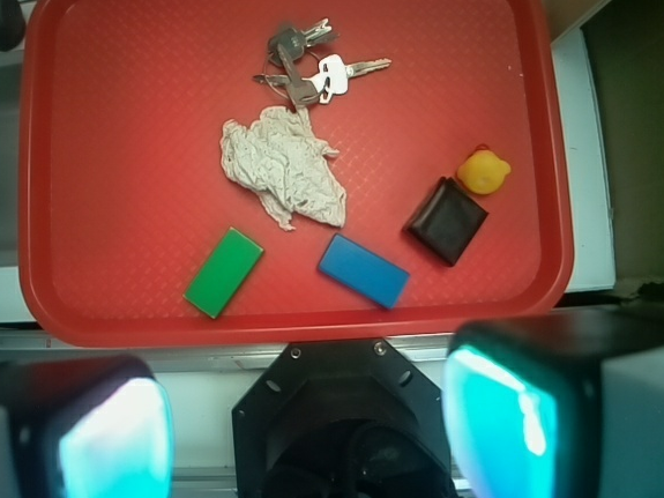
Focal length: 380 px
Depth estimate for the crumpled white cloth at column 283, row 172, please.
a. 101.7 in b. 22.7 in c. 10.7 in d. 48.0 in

c

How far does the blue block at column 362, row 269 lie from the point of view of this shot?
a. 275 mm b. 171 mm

a

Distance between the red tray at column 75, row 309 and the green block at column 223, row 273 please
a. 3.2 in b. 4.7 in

b

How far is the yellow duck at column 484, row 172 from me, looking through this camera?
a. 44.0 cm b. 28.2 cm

b

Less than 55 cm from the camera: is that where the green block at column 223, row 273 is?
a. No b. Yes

b

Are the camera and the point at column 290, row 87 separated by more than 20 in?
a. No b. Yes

a

